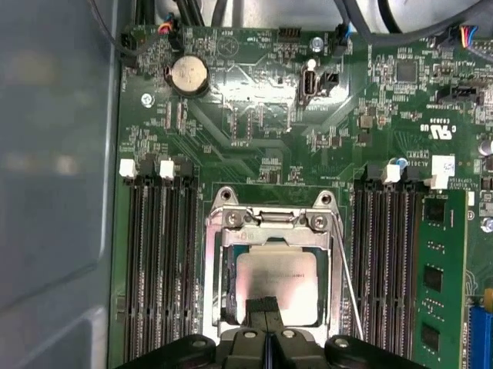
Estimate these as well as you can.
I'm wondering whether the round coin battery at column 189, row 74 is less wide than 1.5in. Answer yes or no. Yes.
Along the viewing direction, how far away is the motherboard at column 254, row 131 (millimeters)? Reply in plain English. Along the camera's viewing axis, the motherboard at column 254, row 131 is 172mm out.
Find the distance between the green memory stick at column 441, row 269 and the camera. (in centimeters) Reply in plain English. The green memory stick at column 441, row 269 sits 14.8cm from the camera.
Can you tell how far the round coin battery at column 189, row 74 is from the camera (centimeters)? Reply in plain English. In camera coordinates, the round coin battery at column 189, row 74 has a depth of 16.7cm.
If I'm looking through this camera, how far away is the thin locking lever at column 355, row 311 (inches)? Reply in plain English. The thin locking lever at column 355, row 311 lies at roughly 6.6in from the camera.
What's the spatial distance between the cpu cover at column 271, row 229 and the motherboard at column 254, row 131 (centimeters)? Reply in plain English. The distance separating the cpu cover at column 271, row 229 and the motherboard at column 254, row 131 is roughly 5.6cm.
